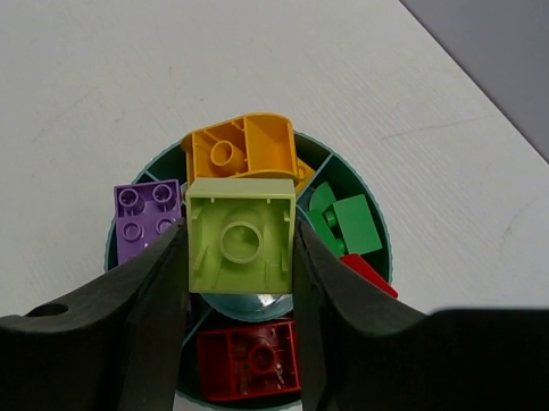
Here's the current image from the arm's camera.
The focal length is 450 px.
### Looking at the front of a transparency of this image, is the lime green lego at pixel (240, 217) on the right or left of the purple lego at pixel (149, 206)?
right

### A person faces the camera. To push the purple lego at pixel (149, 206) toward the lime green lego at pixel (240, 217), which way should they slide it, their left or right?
left

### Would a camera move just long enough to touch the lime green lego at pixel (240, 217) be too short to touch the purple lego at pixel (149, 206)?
yes

